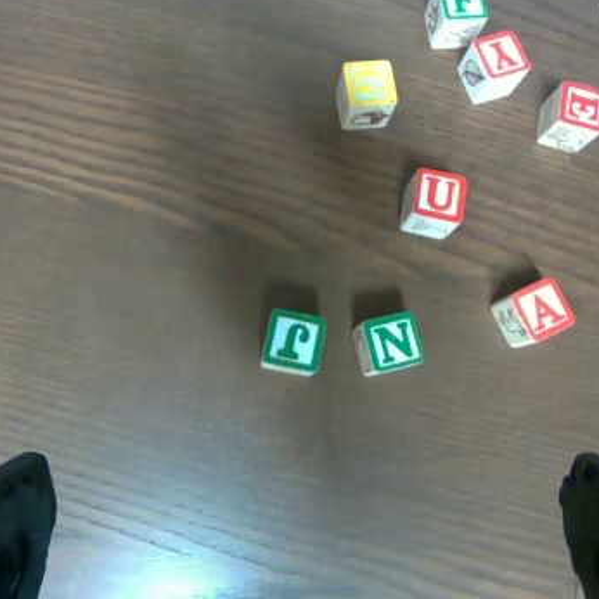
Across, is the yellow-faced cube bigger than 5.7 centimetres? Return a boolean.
false
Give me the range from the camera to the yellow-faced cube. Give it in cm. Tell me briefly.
Looks like 34.2 centimetres.
